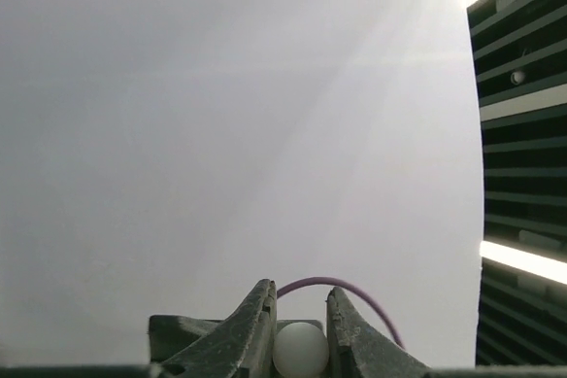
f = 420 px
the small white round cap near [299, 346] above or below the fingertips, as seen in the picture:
below
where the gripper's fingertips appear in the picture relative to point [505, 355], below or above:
above
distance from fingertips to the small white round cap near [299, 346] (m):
0.023
